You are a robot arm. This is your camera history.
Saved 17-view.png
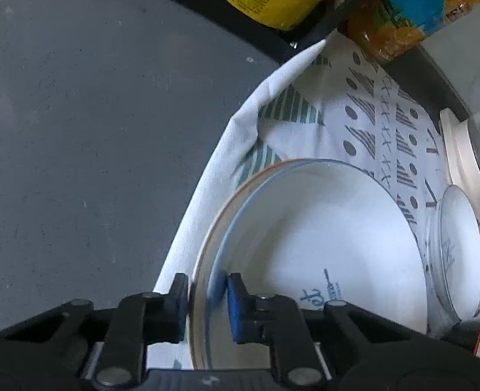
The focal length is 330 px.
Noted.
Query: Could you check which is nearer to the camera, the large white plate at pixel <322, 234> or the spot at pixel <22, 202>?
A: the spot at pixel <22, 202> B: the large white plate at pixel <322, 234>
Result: A: the spot at pixel <22, 202>
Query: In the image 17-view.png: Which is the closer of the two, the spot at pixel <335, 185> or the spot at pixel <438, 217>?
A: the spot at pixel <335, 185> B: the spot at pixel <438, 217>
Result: A: the spot at pixel <335, 185>
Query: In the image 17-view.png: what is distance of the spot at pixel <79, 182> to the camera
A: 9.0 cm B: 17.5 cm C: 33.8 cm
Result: B: 17.5 cm
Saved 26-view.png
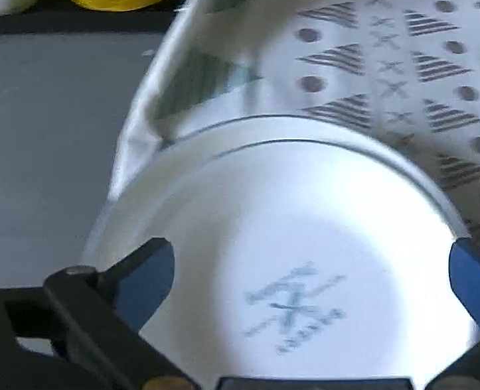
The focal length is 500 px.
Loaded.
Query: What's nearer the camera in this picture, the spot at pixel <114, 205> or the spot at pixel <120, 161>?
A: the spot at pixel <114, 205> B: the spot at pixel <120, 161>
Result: A: the spot at pixel <114, 205>
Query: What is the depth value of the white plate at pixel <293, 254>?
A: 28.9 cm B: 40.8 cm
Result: A: 28.9 cm
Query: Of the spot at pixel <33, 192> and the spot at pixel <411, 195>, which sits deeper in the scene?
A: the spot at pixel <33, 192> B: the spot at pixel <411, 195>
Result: A: the spot at pixel <33, 192>
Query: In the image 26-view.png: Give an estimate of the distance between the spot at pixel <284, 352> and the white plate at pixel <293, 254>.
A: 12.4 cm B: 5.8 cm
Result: B: 5.8 cm
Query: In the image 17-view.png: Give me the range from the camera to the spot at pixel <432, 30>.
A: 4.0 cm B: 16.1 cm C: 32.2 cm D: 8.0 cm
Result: C: 32.2 cm
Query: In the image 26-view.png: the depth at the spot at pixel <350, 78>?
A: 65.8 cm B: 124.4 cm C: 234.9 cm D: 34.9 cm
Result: D: 34.9 cm
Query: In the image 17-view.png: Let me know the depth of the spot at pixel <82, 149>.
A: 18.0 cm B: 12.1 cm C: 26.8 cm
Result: A: 18.0 cm
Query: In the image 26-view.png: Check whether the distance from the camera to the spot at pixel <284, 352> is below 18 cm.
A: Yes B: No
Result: B: No
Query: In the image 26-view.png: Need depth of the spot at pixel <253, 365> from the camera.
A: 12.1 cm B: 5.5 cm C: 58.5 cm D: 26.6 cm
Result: D: 26.6 cm
